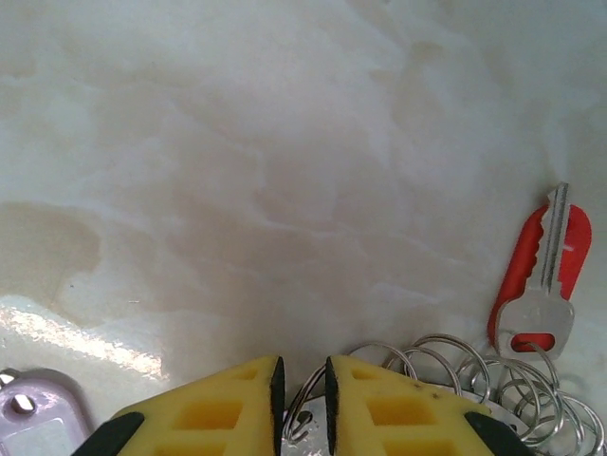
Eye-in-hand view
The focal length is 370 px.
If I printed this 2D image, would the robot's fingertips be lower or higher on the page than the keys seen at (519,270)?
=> In the 2D image, the robot's fingertips appear lower than the keys seen at (519,270).
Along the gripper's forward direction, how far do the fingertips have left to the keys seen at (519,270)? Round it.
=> About 2 centimetres.
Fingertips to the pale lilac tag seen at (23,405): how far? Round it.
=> 7 centimetres away.
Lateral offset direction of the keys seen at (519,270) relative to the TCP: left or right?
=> It's right for the keys seen at (519,270).
